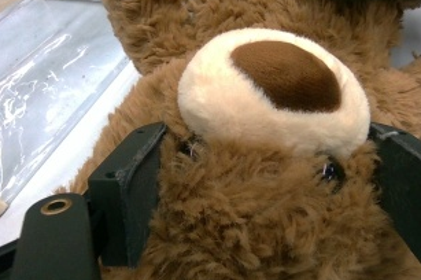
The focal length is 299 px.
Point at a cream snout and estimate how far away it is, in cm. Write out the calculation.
Location: (240, 114)
Edges: (184, 73), (368, 107)
Apparent size = √((368 - 184)² + (107 - 73)²) = 187 px
Actual size ≈ 5.8 cm
Depth = focal length · actual size / apparent size = 299 · 5.8 / 187 = 9.3 cm
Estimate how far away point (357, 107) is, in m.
0.09
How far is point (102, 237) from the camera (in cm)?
6.4
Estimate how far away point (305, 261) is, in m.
0.08
